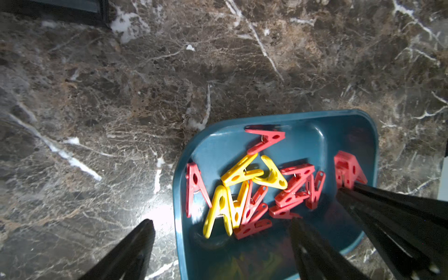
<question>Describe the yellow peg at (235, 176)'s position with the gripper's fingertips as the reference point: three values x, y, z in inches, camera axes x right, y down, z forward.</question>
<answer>(0.8, -0.1, 3.9)</answer>
